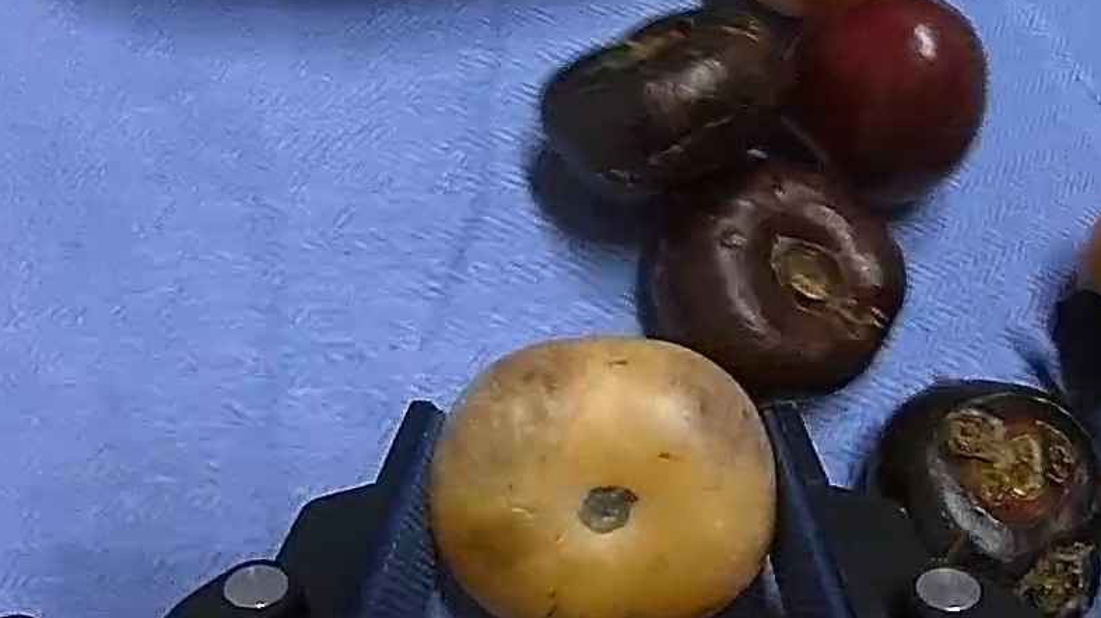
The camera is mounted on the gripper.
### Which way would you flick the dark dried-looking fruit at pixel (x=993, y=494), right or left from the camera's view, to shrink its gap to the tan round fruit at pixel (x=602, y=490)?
left

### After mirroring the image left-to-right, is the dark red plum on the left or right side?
left

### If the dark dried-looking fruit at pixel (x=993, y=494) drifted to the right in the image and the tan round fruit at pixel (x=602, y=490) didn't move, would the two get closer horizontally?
no

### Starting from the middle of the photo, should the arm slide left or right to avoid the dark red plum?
left

